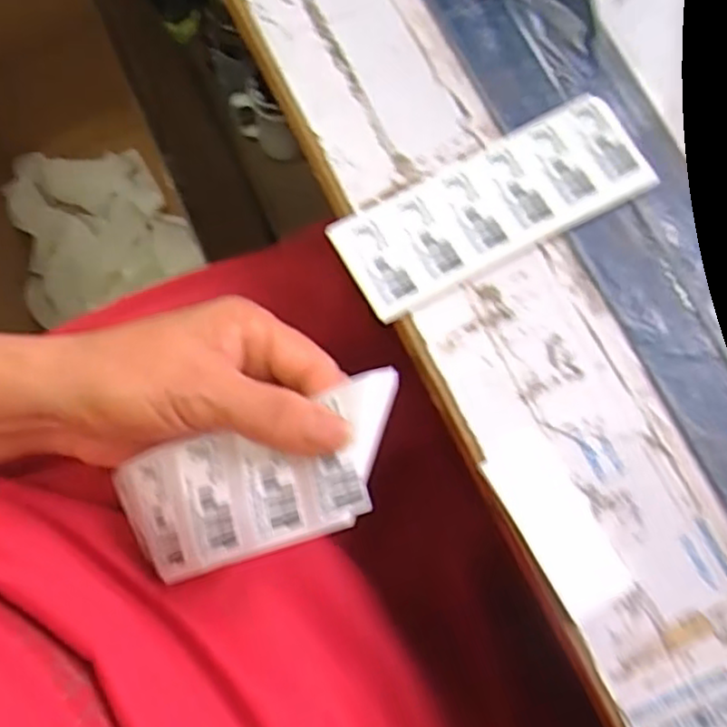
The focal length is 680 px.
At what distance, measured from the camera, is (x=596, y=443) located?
0.32 m

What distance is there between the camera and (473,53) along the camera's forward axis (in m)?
0.37

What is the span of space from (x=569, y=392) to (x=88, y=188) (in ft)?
3.38

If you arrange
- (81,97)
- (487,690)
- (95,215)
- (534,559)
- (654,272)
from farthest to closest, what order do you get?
(95,215), (81,97), (487,690), (654,272), (534,559)

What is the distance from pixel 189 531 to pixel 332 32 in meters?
0.27

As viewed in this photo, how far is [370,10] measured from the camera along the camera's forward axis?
37.4cm

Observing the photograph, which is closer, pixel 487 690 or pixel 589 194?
pixel 589 194

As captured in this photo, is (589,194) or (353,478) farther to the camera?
(589,194)

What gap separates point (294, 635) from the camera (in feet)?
0.98

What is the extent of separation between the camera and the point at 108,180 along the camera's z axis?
112.2cm

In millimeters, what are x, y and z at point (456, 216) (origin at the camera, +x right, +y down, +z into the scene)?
(45, -71, 329)

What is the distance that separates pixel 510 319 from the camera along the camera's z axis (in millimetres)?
328

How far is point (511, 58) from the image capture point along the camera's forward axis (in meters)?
0.36

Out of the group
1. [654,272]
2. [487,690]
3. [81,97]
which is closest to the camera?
[654,272]

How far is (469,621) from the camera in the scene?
0.39m

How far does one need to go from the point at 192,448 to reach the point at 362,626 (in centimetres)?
13.9

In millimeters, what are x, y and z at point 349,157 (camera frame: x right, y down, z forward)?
(-7, -104, 345)

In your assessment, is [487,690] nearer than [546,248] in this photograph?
No

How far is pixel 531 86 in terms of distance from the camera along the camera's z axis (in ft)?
1.18

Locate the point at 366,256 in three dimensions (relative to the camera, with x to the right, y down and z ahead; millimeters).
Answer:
(2, -51, 325)

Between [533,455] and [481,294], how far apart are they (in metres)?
0.08

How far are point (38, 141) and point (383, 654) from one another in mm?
977
